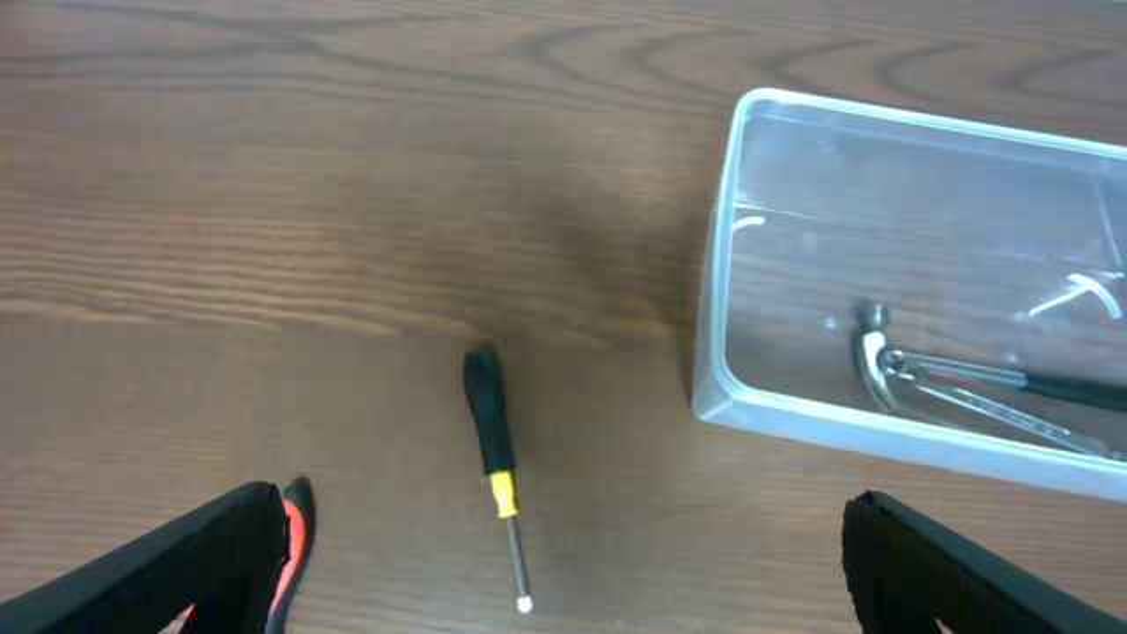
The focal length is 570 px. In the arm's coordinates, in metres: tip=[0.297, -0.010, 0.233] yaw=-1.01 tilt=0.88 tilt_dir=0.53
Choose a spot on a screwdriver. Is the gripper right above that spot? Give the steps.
Screwdriver: pixel (483, 379)
Where the gripper would land: (547, 559)
Offset right in the image ≈ -0.041 m
Offset up in the image ≈ 0.099 m
Image right, in the arm's axes = (cos(yaw), sin(yaw)) = (cos(-1.01), sin(-1.01)) = (0.532, -0.847)
Image up, in the arm's axes = (-sin(yaw), cos(yaw)) = (0.847, 0.532)
Move = offset right · image right + offset up · image up = -0.041 · (0.532, -0.847) + 0.099 · (0.847, 0.532) = (0.062, 0.087) m
New position = tip + move = (0.297, -0.010) + (0.062, 0.087) = (0.359, 0.077) m
Distance to move = √(0.062² + 0.087²) = 0.107 m
Lined up (within 0.02 m)? 0.107 ≥ 0.02, so no
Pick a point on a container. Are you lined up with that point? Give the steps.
Container: pixel (941, 219)
Where the gripper would land: (547, 559)
Offset right in the image ≈ 0.275 m
Offset up in the image ≈ 0.223 m
Image right, in the arm's axes = (cos(yaw), sin(yaw)) = (cos(-1.01), sin(-1.01)) = (0.532, -0.847)
Image up, in the arm's axes = (-sin(yaw), cos(yaw)) = (0.847, 0.532)
Move = offset right · image right + offset up · image up = 0.275 · (0.532, -0.847) + 0.223 · (0.847, 0.532) = (0.335, -0.114) m
New position = tip + move = (0.297, -0.010) + (0.335, -0.114) = (0.632, -0.124) m
Distance to move = √(0.335² + (-0.114)²) = 0.354 m
Lined up (within 0.02 m)? 0.354 ≥ 0.02, so no
